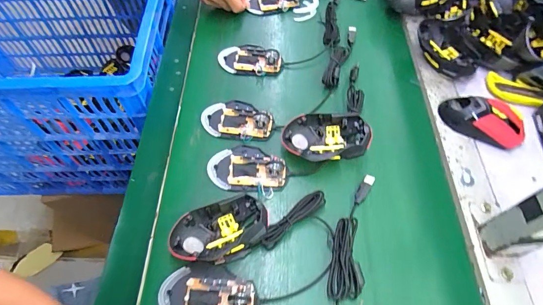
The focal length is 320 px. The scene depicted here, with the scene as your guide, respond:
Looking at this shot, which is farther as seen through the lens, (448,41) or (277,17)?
(277,17)

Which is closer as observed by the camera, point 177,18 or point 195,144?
point 195,144

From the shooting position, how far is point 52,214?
3.699 feet

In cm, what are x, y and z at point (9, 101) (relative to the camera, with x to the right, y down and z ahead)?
(-42.3, -8.2, 51.2)

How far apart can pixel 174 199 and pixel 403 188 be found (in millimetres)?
431

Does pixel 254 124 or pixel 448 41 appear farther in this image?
pixel 448 41

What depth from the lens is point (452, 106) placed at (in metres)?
0.503

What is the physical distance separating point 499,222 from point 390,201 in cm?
26.6

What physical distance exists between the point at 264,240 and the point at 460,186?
0.284m

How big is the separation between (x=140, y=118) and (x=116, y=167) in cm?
19.6

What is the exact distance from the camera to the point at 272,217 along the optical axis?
43.2 centimetres

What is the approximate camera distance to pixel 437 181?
60.4cm

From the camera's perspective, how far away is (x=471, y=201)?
17.47 inches

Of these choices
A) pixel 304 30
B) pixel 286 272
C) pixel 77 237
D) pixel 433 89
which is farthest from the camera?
pixel 77 237

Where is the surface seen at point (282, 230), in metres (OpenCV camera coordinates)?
(0.013, 0.099, 0.407)

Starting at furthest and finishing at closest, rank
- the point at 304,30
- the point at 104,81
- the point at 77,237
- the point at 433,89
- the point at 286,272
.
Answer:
the point at 77,237, the point at 304,30, the point at 433,89, the point at 104,81, the point at 286,272

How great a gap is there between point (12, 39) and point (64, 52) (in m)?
0.129

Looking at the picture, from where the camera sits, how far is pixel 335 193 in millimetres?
449

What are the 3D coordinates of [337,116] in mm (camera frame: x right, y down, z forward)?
(93, -51, 466)

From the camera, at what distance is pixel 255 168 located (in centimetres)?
45.9

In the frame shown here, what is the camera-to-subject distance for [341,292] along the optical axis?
0.373 meters

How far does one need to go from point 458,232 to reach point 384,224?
12.4cm

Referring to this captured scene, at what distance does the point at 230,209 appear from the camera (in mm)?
418
